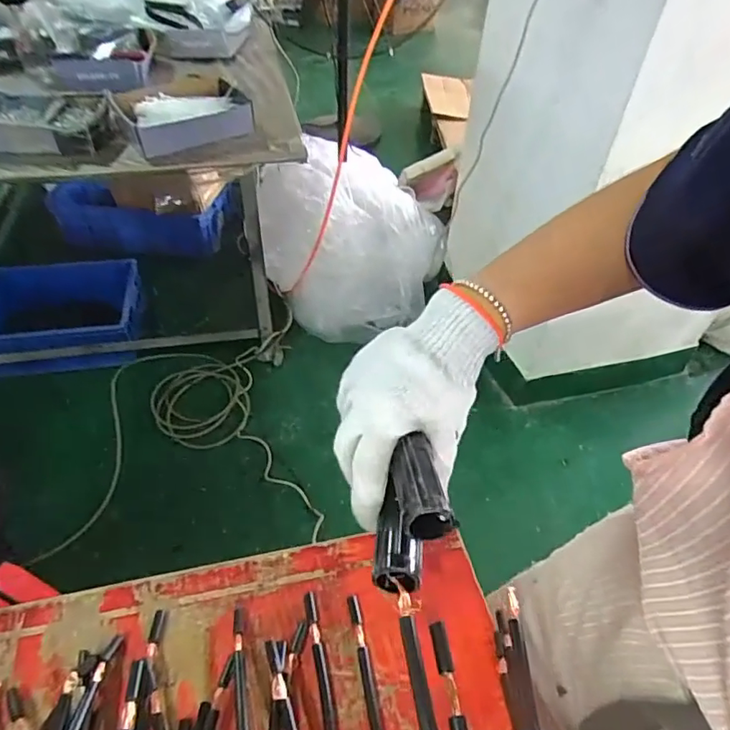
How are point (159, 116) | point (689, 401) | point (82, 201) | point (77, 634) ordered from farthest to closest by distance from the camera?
point (82, 201) > point (689, 401) > point (159, 116) > point (77, 634)

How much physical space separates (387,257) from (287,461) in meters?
0.705

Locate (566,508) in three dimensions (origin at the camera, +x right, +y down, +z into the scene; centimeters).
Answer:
(51.7, 36.6, 137.9)

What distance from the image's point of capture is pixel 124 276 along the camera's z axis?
5.880 feet

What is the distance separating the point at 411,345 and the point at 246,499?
1127mm

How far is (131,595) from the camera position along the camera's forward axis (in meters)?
0.492

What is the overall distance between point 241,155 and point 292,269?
2.010ft

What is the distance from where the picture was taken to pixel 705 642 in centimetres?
25.6

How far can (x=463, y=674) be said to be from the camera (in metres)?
0.456

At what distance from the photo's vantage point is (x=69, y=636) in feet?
1.529

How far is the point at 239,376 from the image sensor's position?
1631 mm

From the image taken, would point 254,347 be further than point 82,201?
No

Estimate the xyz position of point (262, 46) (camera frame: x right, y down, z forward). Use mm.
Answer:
(-290, -903, 1530)

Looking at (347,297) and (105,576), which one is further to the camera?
(347,297)

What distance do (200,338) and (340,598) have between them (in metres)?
1.249

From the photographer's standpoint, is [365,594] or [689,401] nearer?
[365,594]

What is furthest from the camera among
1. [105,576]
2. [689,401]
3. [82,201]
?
[82,201]

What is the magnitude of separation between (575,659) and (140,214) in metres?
1.962

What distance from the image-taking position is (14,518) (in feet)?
3.845

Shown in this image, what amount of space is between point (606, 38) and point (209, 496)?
139.8 cm

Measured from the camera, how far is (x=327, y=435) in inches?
59.08

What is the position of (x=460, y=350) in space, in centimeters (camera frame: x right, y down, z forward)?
(6.3, -1.0, 35.7)

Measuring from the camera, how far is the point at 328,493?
1.389 metres
